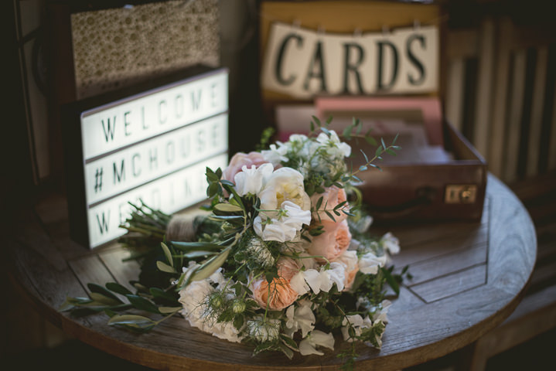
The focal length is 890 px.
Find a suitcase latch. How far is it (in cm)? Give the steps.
Location: (460, 193)
Endpoints: (445, 195), (476, 192)
Size in pixels = √((476 − 445)² + (195 − 192)²) = 31 px
Real size ≈ 5.2 cm
Depth = focal length × real size ÷ size in pixels = 890 × 5.2 ÷ 31 = 149.3 cm
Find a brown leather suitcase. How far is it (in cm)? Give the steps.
Location: (428, 185)
Endpoints: (363, 194), (486, 177)
Size in pixels = √((486 − 363)² + (194 − 177)²) = 124 px
Real size ≈ 19.9 cm
Depth = focal length × real size ÷ size in pixels = 890 × 19.9 ÷ 124 = 142.8 cm
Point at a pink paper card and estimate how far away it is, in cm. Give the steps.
Location: (387, 109)
Endpoints: (315, 101), (441, 118)
Size in pixels = √((441 − 315)² + (118 − 101)²) = 127 px
Real size ≈ 24.5 cm
Depth = focal length × real size ÷ size in pixels = 890 × 24.5 ÷ 127 = 171.7 cm
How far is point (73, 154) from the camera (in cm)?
127.1
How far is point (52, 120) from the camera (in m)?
1.39
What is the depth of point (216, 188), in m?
1.16
